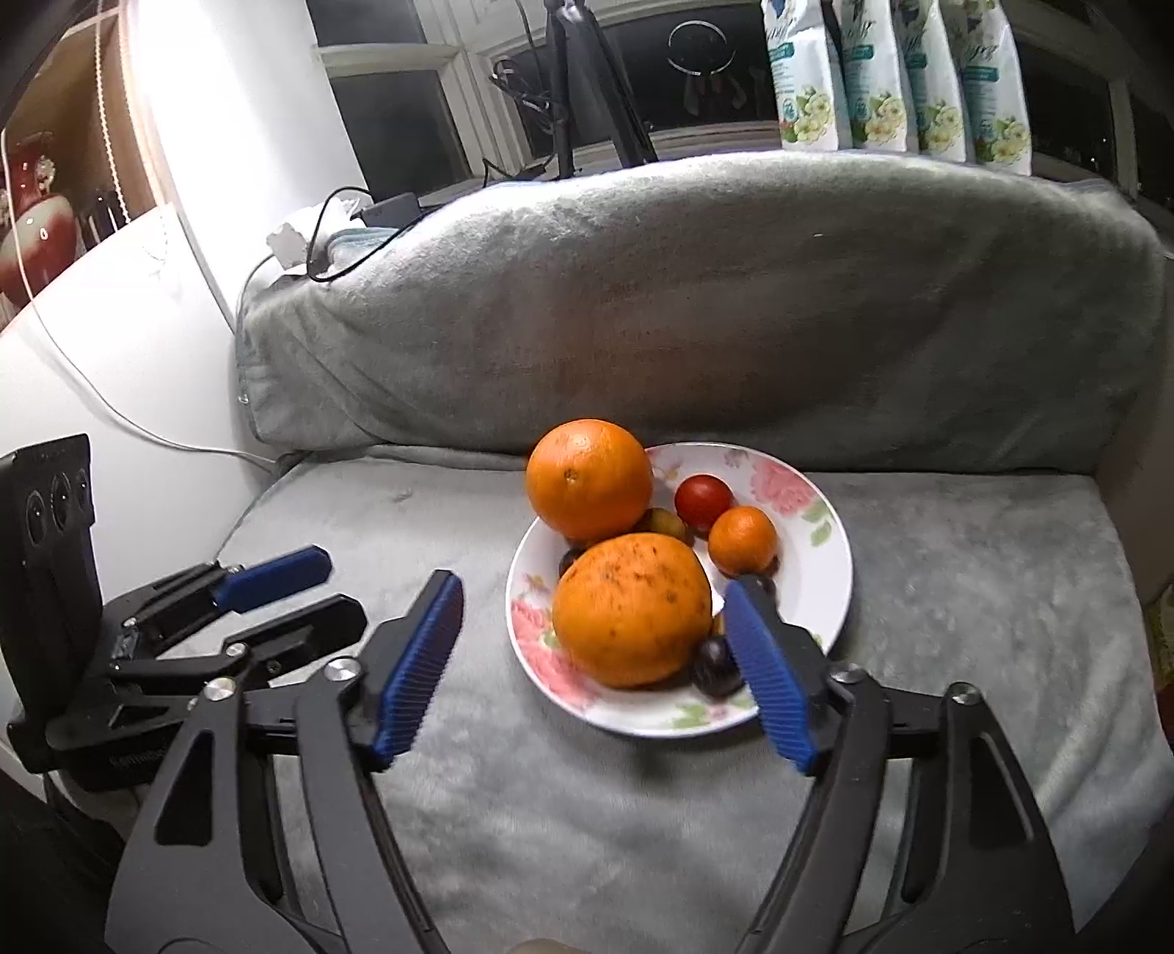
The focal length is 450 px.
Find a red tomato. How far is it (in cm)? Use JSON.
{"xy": [702, 497], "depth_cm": 24.2}
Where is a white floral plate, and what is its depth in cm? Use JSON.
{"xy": [829, 572], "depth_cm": 19.1}
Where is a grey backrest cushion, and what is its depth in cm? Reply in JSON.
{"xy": [695, 293], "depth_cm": 22.0}
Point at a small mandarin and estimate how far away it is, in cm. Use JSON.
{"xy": [741, 539], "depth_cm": 21.3}
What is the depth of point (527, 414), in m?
0.314
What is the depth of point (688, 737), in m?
0.175
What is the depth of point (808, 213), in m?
0.175
